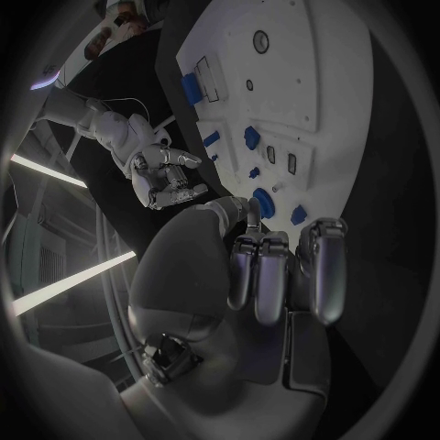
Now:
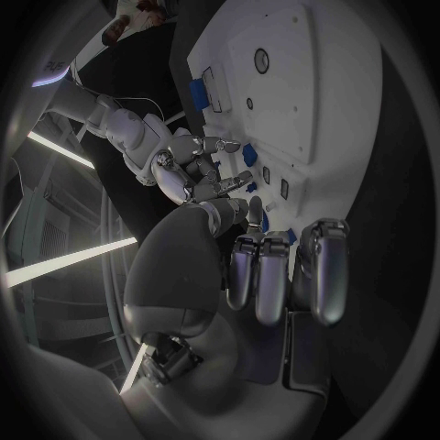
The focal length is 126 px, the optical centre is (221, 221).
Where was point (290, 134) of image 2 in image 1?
[295, 106]
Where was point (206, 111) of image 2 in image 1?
[199, 105]
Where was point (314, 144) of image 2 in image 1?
[320, 111]
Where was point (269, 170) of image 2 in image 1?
[274, 149]
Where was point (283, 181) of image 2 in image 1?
[290, 155]
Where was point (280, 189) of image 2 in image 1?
[286, 165]
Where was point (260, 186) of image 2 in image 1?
[265, 168]
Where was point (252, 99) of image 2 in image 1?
[252, 80]
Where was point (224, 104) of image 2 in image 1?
[220, 91]
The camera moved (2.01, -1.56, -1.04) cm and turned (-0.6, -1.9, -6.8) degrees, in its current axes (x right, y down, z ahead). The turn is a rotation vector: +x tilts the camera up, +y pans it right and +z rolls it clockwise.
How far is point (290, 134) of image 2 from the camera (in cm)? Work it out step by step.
Same point in image 1: (295, 106)
Lens distortion: too large to triangulate
Depth by eye: about 9.7 cm
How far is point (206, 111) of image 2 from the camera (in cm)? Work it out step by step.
Same point in image 1: (199, 105)
Lens distortion: too large to triangulate
Depth by eye: about 28.9 cm
